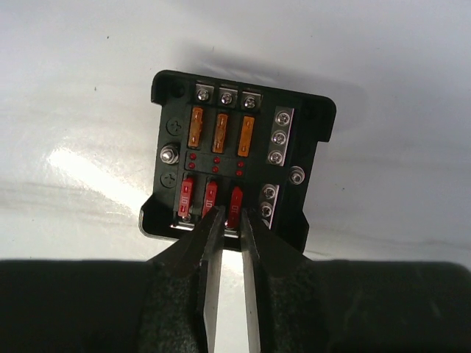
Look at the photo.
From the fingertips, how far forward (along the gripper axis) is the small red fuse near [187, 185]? approx. 7mm
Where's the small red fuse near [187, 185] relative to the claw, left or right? left
